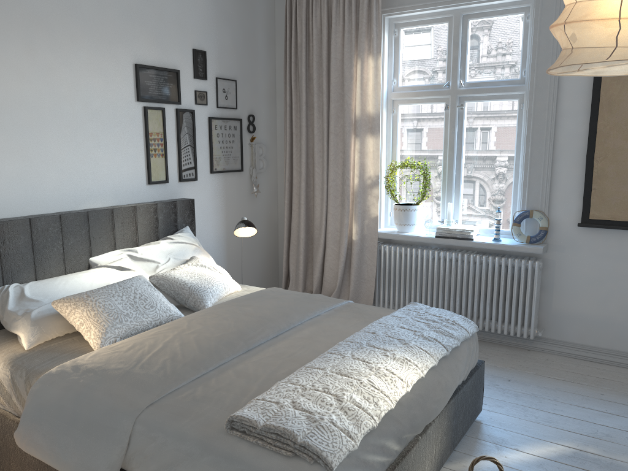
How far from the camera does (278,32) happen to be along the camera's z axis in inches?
180

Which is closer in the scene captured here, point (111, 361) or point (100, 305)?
point (111, 361)

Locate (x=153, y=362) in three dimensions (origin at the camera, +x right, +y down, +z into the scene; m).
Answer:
(-0.63, 0.46, 2.12)

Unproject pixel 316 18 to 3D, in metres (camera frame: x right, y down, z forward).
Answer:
(0.02, -1.71, 4.11)

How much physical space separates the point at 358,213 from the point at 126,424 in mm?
2630

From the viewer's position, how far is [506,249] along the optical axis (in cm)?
365

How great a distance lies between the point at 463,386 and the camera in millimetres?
2515

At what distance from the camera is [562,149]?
354 cm

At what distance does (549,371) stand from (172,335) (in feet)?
7.84

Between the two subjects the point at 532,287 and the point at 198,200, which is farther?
the point at 198,200

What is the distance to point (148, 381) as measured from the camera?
6.55 ft

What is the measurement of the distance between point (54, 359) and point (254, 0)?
324 cm

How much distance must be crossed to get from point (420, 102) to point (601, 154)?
133cm

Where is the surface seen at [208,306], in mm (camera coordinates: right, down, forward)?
(-564, 324, 2899)

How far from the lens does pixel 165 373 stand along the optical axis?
2036 mm

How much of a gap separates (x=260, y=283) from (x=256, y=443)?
3158mm

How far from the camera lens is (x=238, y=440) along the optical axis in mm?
1652

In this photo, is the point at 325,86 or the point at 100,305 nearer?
the point at 100,305

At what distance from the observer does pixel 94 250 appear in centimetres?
313

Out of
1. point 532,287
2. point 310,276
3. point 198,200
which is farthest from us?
point 310,276

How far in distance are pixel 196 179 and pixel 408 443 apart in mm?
2587

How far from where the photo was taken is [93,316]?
2.43 metres

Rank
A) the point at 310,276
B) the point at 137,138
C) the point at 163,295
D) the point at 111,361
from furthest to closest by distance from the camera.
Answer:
the point at 310,276 > the point at 137,138 > the point at 163,295 > the point at 111,361
